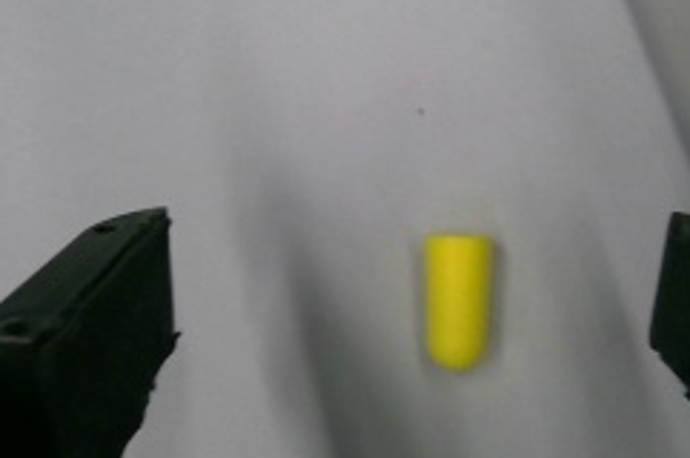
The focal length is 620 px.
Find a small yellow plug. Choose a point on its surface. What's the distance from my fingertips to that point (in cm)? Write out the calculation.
Where the fingertips would meet: pixel (400, 230), depth ≈ 11.2 cm
Small yellow plug: pixel (459, 299), depth ≈ 11.0 cm
Forward = object depth − fingertip depth = 11.0 − 11.2 = -0.2 cm
Right of the fingertips ≈ 1.0 cm
Down from the fingertips ≈ 1.2 cm
Distance = √(forward² + right² + down²) = √((-0.2)² + 1.0² + 1.2²) = 1.6 cm
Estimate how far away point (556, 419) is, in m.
0.11
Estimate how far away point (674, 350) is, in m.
0.09
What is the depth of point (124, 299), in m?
0.07
